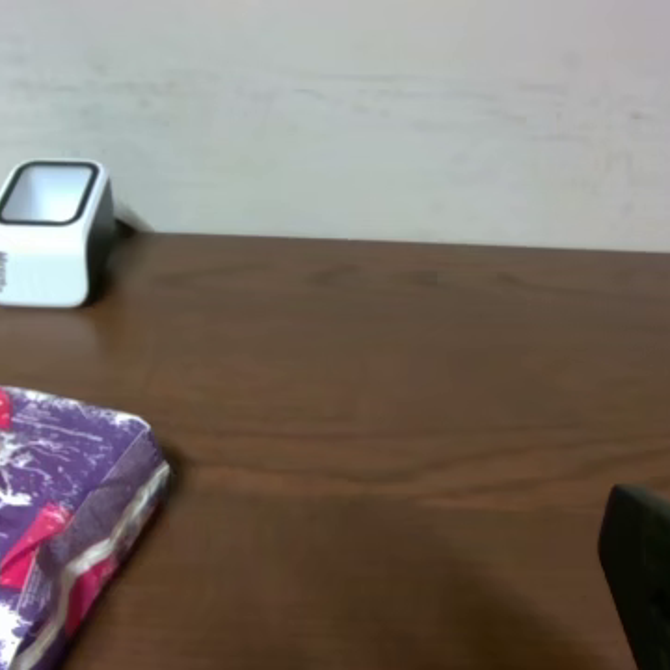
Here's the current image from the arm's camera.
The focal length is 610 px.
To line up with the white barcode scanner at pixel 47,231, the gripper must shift left.
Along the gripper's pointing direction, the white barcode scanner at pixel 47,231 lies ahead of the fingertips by 14.9 in.
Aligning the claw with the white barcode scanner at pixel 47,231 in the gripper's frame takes 7.2 in to the left and 2.0 in down.
